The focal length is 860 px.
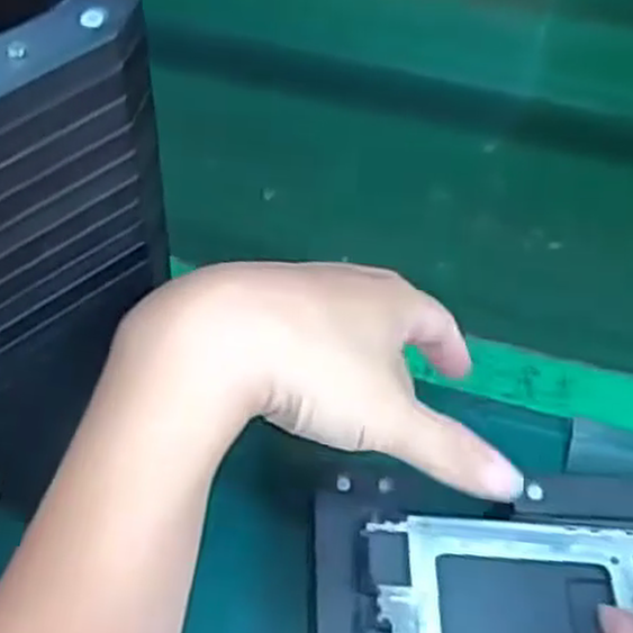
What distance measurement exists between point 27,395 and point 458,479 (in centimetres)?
16.0

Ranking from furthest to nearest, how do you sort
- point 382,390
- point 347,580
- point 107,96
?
point 347,580 > point 382,390 > point 107,96

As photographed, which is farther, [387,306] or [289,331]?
[387,306]

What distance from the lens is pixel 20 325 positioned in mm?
287

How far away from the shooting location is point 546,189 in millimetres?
560

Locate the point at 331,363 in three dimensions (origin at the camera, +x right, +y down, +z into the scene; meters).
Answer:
(0.004, 0.015, 0.286)

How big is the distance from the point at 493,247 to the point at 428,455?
24.8 cm

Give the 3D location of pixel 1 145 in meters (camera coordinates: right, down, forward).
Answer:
(-0.086, -0.047, 0.223)

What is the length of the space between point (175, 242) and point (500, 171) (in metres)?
0.211

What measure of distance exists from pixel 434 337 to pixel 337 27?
307 millimetres

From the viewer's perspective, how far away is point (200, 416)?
26.7 cm

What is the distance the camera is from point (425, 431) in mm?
312

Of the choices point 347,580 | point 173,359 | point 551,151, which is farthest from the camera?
point 551,151

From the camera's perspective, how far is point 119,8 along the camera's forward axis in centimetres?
22.4

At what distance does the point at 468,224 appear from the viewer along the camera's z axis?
0.542m

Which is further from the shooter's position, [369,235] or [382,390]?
[369,235]

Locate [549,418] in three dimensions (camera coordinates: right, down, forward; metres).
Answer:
(0.115, 0.051, 0.463)

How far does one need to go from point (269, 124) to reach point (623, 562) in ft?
1.052

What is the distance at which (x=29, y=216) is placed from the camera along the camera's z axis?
0.822ft

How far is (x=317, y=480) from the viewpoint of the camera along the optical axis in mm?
389

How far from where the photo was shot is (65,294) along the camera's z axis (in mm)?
293

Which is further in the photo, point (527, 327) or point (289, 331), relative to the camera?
point (527, 327)

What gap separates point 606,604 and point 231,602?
0.508 ft
